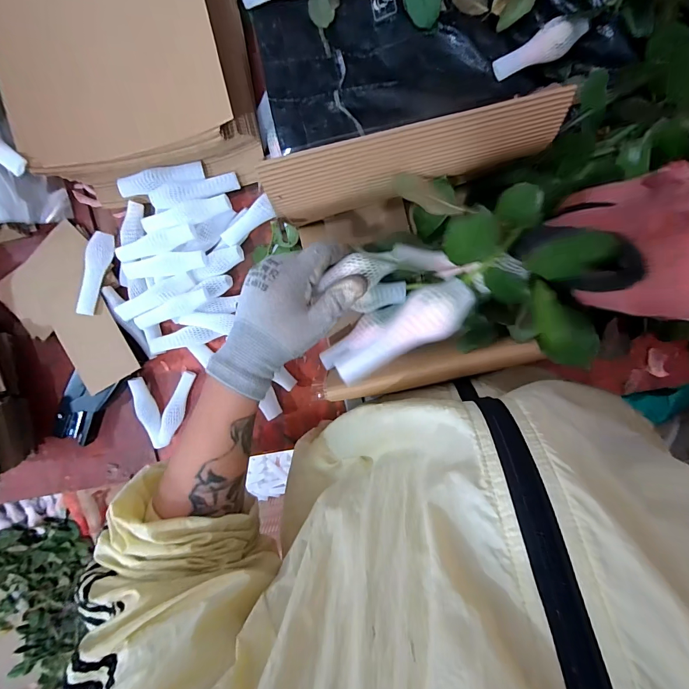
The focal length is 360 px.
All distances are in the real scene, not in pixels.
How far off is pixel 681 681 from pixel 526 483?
0.071 meters

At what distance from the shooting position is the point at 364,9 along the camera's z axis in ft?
1.313

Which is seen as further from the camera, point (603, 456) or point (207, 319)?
point (207, 319)

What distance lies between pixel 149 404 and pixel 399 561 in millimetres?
409

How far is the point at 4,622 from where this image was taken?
63.85 inches

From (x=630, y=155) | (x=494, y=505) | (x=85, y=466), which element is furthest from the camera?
(x=85, y=466)

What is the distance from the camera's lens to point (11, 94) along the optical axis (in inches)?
14.69

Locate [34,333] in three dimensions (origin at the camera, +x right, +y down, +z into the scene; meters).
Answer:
(-0.402, -0.014, 0.471)

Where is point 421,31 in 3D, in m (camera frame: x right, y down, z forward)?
(0.084, -0.343, 0.398)

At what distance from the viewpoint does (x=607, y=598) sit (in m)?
0.135

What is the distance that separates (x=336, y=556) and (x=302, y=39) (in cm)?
49.9

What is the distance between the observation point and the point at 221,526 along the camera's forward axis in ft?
0.939

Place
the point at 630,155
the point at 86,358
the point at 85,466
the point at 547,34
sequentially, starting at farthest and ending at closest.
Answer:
the point at 85,466, the point at 86,358, the point at 547,34, the point at 630,155

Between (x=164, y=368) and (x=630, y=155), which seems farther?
(x=164, y=368)

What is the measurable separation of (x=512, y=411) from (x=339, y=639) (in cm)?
14.4

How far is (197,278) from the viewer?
449 mm

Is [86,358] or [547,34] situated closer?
[547,34]

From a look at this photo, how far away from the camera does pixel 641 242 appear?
0.190 meters

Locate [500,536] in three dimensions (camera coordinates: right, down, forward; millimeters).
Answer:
(68, 84, 159)

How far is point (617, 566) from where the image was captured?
0.136m

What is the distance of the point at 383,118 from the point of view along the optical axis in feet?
1.253

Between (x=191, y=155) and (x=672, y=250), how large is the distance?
0.432 metres

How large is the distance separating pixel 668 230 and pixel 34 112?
1.824 feet
